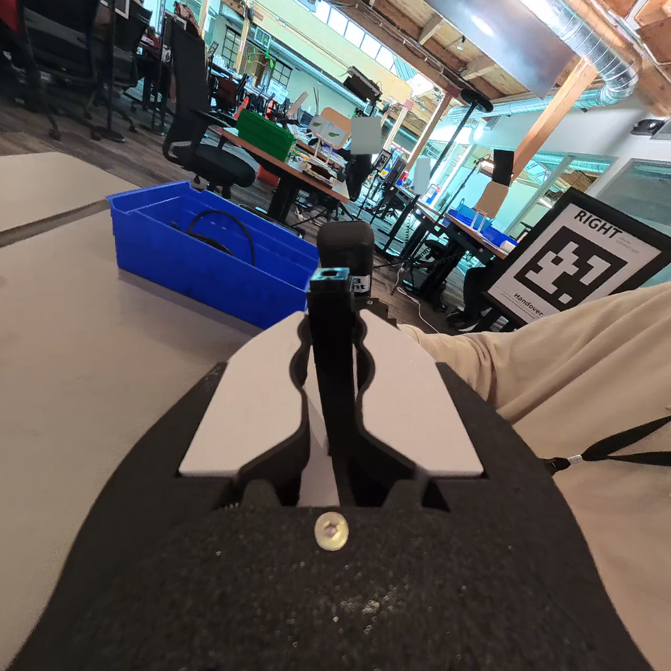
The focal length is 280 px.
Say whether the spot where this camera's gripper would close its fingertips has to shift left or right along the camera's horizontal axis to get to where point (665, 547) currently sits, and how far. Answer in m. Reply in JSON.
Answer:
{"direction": "right", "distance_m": 0.328}

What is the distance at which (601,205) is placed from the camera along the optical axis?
0.62 m

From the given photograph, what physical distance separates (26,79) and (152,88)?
180.6 cm

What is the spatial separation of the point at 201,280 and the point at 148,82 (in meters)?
5.08

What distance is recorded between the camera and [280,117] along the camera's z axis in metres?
2.25

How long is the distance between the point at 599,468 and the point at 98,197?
904mm

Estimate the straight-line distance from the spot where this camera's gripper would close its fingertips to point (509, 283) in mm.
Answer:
779

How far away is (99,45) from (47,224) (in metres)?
3.24

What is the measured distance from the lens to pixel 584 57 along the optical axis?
2.79 meters

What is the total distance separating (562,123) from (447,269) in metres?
3.98

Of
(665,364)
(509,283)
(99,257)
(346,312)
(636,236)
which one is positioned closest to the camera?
(346,312)

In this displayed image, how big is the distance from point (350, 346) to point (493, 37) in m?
4.79

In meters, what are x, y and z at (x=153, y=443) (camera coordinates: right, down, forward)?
(-0.044, 0.026, 0.068)

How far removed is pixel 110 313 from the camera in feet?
1.16

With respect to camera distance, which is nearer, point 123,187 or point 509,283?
point 123,187

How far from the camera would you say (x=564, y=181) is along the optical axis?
15.282ft

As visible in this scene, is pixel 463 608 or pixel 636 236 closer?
pixel 463 608

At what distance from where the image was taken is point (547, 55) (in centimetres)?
321.9

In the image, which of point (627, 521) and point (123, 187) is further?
point (123, 187)

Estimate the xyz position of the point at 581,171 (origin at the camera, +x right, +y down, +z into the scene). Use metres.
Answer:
(3.926, -2.618, 4.501)

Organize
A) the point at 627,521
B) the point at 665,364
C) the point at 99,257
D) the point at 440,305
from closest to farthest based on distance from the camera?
the point at 627,521, the point at 665,364, the point at 99,257, the point at 440,305

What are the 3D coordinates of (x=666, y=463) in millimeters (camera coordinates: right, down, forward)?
(348, 135, 296)

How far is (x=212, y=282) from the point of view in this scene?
1.380 feet

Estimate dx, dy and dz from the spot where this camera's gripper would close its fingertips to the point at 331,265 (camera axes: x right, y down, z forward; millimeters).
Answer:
(-2, -49, 91)

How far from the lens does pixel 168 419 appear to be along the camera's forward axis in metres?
0.07

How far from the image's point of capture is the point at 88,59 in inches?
82.67

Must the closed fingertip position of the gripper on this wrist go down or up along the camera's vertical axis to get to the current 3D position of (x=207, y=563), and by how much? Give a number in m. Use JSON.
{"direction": "down", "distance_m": 0.046}
